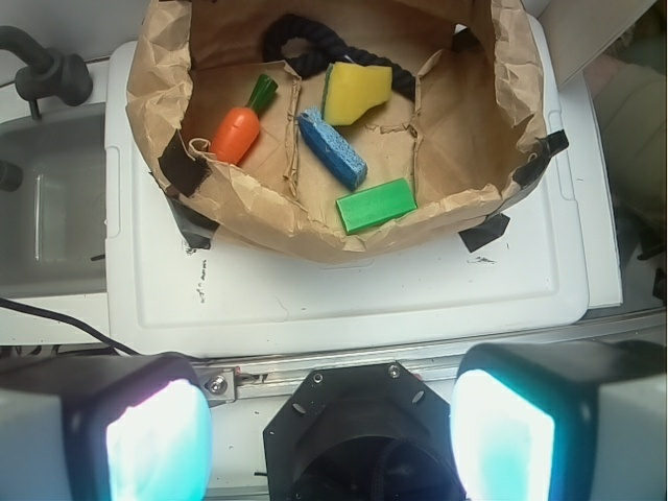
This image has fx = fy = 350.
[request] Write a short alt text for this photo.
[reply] A robot gripper with glowing fingertips faces an open paper bag of colorful objects beside a grey sink.
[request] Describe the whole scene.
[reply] An open brown paper bag, held with pieces of black tape, sits on a white plastic surface with a toy carrot, a yellow sponge, a blue spongy block, a green block and a thick black rope in or around it. A grey sink with a dark faucet is on the left. Dark gripper parts with two brightly glowing fingertips show along the bottom edge.
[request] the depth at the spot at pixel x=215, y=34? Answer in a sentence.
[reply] The depth of the spot at pixel x=215, y=34 is 27.0 centimeters.
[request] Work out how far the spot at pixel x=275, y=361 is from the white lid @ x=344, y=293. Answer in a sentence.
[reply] The white lid @ x=344, y=293 lies at a distance from the spot at pixel x=275, y=361 of about 8.1 centimeters.
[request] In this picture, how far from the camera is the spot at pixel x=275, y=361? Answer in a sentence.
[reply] From the look of it, the spot at pixel x=275, y=361 is 28.5 centimeters from the camera.
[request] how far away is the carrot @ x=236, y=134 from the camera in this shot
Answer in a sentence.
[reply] The distance between the lens and the carrot @ x=236, y=134 is 27.9 centimeters.
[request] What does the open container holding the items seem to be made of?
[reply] It seems to be made of crinkled brown paper.
